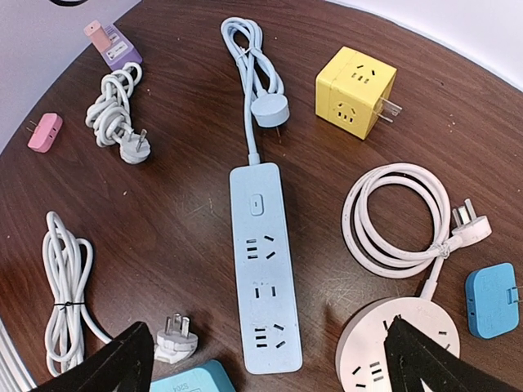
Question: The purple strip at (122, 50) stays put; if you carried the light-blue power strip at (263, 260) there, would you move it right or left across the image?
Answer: left

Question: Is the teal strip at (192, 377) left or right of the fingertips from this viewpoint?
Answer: left

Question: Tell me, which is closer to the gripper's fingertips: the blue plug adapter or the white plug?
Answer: the white plug

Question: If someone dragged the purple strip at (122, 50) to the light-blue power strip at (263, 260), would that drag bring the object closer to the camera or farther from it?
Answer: closer

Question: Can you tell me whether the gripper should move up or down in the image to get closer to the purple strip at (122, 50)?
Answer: up

